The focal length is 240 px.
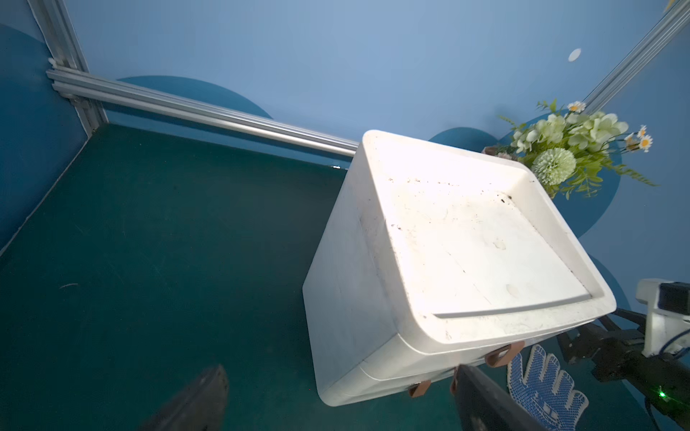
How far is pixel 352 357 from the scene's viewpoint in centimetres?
23.8

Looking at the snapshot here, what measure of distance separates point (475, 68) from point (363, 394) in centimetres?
64.5

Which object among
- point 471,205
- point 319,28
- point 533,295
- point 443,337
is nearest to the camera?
point 443,337

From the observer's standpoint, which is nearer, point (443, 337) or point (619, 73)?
point (443, 337)

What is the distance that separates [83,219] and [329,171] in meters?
0.459

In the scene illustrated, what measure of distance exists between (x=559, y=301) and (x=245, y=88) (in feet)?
2.039

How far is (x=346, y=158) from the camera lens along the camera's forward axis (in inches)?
25.77

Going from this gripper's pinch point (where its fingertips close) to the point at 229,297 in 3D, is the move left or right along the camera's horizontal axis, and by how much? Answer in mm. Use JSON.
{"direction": "left", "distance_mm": 169}

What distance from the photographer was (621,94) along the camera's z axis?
1.859ft

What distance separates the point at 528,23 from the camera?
0.485 meters

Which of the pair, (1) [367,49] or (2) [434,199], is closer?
(2) [434,199]

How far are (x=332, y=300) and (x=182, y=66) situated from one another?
519 millimetres

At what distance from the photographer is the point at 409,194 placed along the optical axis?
0.261m

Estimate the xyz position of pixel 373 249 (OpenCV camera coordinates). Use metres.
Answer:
(0.027, 0.014, 0.205)

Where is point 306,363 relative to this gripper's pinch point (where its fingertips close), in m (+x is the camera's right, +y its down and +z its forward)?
(-0.050, 0.126, 0.252)

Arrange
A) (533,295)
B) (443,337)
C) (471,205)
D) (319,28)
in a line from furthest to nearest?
(319,28) > (471,205) > (533,295) > (443,337)

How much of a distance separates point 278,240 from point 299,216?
7.5cm

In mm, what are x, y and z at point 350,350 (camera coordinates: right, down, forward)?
(10, 110, 242)

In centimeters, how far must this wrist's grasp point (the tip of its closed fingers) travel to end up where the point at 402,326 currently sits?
8.6

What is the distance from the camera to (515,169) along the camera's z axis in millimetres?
327

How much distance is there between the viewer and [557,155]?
17.10 inches

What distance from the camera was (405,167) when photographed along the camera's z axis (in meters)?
0.273

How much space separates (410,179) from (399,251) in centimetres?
12.7

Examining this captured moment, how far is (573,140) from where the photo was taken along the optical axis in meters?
0.453

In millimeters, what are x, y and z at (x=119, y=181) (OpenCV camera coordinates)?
(-387, -84, 422)

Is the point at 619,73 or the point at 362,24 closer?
the point at 362,24

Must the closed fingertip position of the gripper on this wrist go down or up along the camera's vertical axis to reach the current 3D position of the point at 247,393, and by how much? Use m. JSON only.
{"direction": "down", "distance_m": 0.141}
